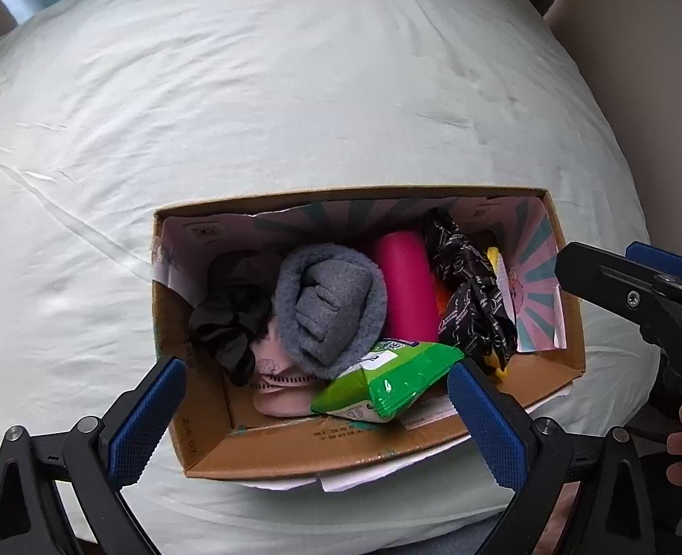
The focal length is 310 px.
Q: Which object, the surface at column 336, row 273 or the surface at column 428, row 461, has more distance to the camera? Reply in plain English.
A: The surface at column 428, row 461 lies farther out.
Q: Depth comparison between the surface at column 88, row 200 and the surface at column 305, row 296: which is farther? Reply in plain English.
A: It would be the surface at column 88, row 200.
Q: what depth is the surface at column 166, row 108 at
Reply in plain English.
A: Its depth is about 10.4 inches.
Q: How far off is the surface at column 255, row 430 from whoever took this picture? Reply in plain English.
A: 8.4 inches, roughly.
